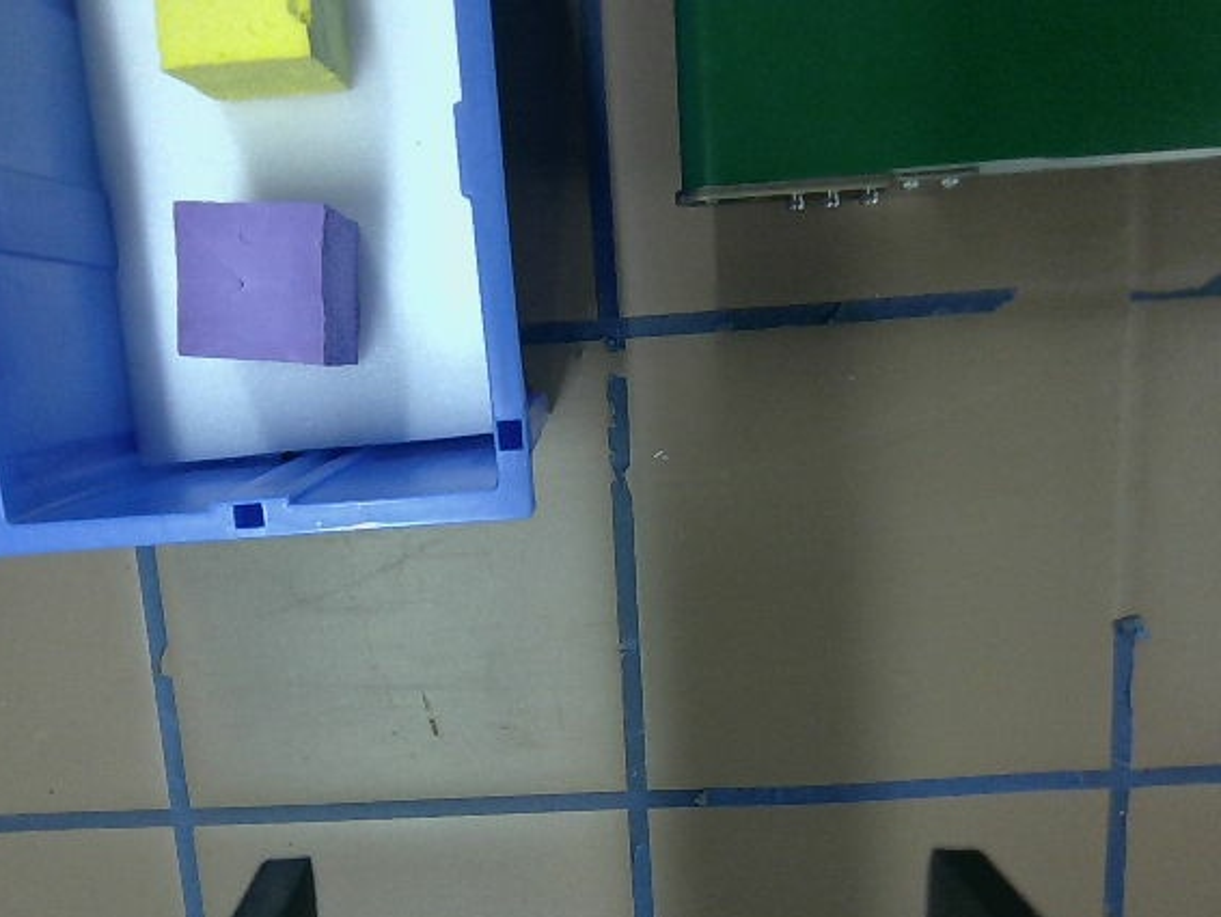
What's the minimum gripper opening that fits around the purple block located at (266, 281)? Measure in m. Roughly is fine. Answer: The purple block located at (266, 281): about 0.07 meters.
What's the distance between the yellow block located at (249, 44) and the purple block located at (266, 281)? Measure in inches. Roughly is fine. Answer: Looks like 3 inches.
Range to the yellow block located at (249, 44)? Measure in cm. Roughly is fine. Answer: 37 centimeters or so.
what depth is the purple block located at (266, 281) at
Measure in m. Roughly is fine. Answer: Depth: 0.39 meters.
